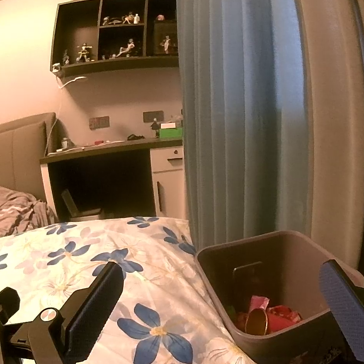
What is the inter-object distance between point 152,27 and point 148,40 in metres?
0.120

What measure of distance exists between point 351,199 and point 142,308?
0.398m

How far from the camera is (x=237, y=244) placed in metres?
0.438

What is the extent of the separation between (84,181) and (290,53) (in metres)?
1.552

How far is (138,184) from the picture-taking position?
5.560 ft

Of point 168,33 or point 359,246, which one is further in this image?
point 168,33

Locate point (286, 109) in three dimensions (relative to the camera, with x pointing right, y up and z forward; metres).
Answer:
(0.283, 0.210, 0.602)

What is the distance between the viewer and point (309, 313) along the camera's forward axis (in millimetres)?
385

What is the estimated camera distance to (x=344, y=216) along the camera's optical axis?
39.6 cm

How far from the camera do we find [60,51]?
147.2cm

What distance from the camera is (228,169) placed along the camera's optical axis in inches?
33.95

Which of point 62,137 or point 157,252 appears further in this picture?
point 62,137

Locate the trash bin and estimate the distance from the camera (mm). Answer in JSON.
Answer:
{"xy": [299, 248], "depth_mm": 428}

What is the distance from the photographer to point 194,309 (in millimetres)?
306

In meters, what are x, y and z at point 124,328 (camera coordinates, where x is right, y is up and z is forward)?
(-0.080, -0.181, 0.257)

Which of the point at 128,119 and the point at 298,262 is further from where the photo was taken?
the point at 128,119

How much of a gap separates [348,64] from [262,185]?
0.488 meters

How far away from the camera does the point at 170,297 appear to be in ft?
1.040
